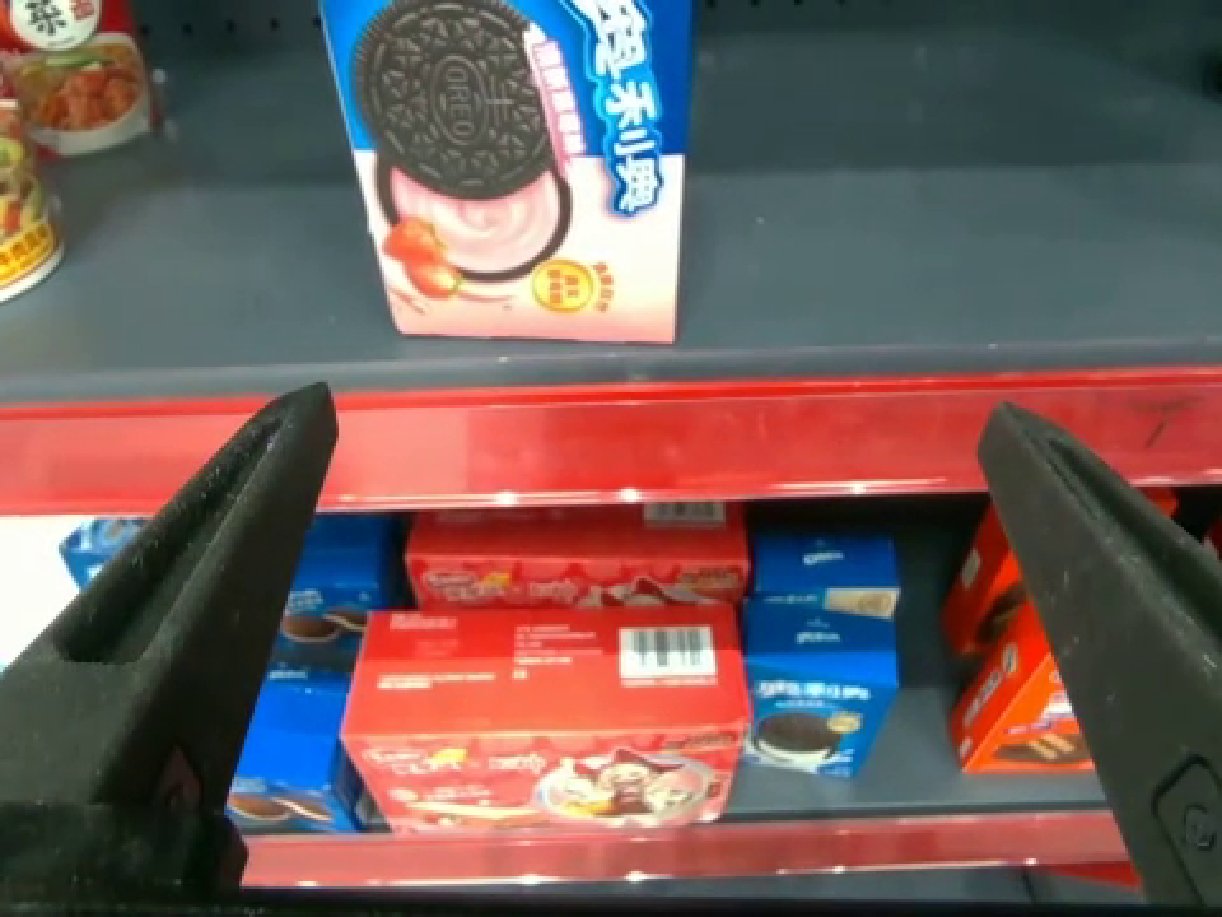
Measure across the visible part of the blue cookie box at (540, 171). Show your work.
Actual size: about 8.8 cm
Edge pixels: (357, 171), (683, 171)
Size in the image = 683 - 357 = 326 px
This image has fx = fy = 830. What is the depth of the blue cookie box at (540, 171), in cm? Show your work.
Distance from the camera = focal length * actual size / size in the image = 830 * 8.8 / 326 = 22.4 cm
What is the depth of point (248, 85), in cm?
40.5
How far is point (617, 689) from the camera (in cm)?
47.3
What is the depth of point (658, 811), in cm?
53.1
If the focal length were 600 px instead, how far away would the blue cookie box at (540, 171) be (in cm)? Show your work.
Distance from the camera = focal length * actual size / size in the image = 600 * 8.8 / 326 = 16.2 cm
